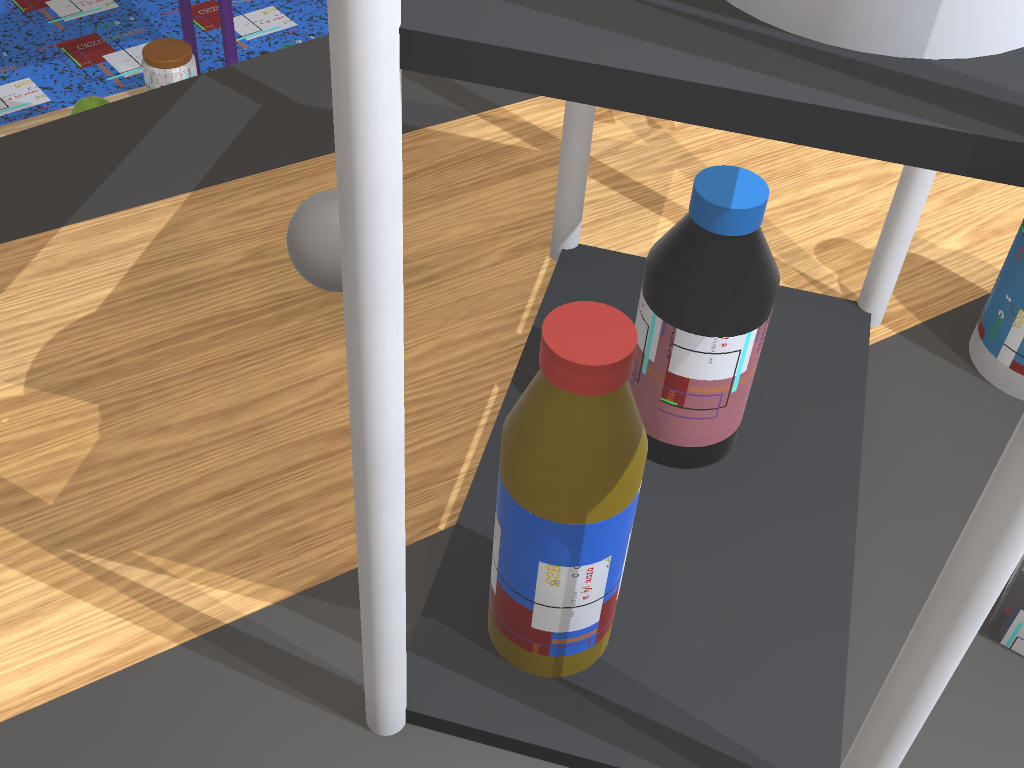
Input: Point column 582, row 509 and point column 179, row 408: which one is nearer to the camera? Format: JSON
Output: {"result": "point column 582, row 509"}
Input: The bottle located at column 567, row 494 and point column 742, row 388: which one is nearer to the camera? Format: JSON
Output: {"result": "bottle located at column 567, row 494"}
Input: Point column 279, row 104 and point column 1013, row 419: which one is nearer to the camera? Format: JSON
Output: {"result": "point column 1013, row 419"}
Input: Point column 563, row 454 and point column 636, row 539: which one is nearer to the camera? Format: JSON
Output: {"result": "point column 563, row 454"}
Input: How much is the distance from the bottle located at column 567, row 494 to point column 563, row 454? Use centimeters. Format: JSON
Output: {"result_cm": 1.5}
